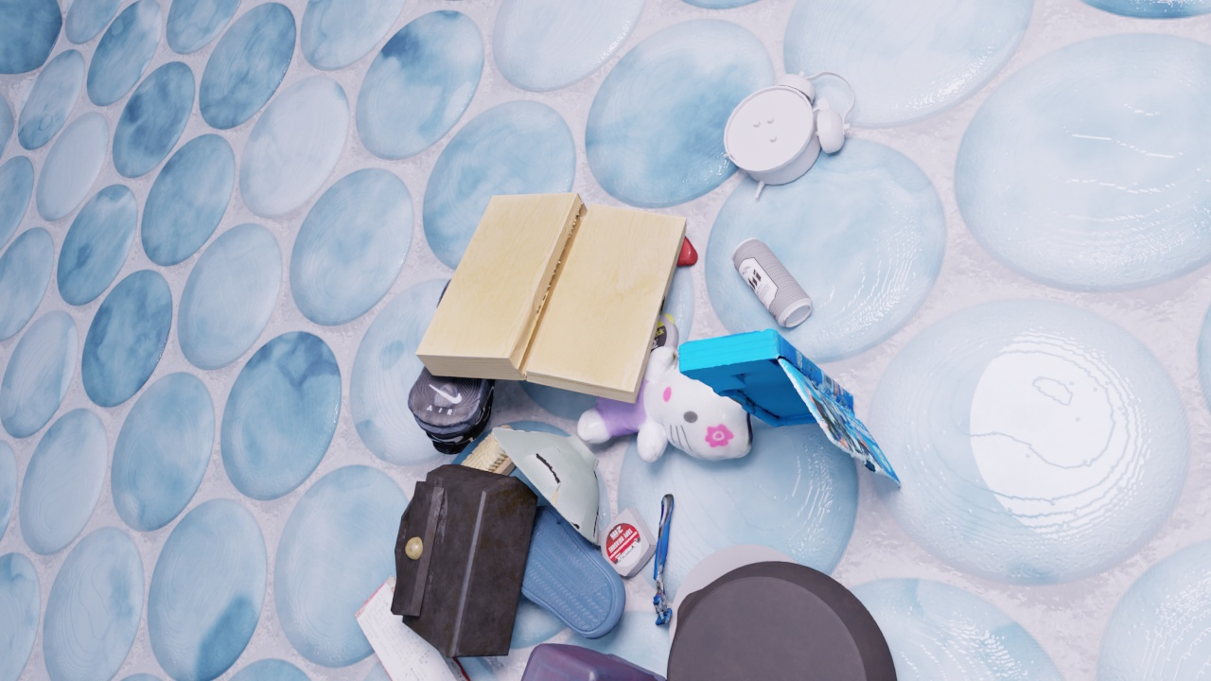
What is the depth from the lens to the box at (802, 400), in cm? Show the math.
Opposite edges: (679, 346), (898, 478)
Actual size parallel to the image plane ≈ 23.5 cm
Size in the image = √((898 - 679)² + (478 - 346)²) = 256 px
Focal length ≈ 870 px
Distance = focal length · actual size / size in the image = 870 · 23.5 / 256 = 79.9 cm
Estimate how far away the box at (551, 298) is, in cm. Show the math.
Opposite edges: (454, 272), (659, 318)
Actual size parallel to the image plane ≈ 24.0 cm
Size in the image = √((659 - 454)² + (318 - 272)²) = 210 px
Distance = focal length · actual size / size in the image = 870 · 24.0 / 210 = 99.4 cm
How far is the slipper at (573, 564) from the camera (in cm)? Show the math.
Opposite edges: (530, 543), (619, 622)
Actual size parallel to the image plane ≈ 13.4 cm
Size in the image = √((619 - 530)² + (622 - 543)²) = 119 px
Distance = focal length · actual size / size in the image = 870 · 13.4 / 119 = 98.0 cm
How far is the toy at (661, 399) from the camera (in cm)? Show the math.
Opposite edges: (577, 423), (750, 423)
Actual size parallel to the image plane ≈ 19.1 cm
Size in the image = 750 - 577 = 173 px
Distance = focal length · actual size / size in the image = 870 · 19.1 / 173 = 96.1 cm
